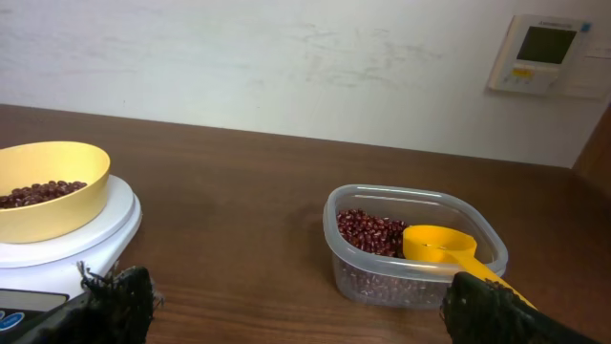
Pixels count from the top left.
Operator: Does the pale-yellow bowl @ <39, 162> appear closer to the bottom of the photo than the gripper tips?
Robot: no
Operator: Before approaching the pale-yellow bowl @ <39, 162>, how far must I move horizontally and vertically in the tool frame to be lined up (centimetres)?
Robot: 27.7 centimetres left and 5.4 centimetres down
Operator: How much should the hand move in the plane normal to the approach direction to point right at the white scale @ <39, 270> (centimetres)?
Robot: 22.3 centimetres left and 11.3 centimetres down
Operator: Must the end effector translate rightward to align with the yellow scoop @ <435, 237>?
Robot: yes
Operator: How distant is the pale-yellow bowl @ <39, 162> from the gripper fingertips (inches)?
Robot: around 14.1 inches
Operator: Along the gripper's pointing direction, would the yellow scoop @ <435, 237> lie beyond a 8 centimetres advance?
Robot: yes
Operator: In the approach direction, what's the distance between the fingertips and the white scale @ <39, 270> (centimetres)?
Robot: around 12.8 centimetres
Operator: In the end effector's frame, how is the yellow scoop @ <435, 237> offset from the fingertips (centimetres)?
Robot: 13.7 centimetres right, 12.4 centimetres down and 19.3 centimetres forward
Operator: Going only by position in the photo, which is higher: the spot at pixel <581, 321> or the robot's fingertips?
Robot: the robot's fingertips
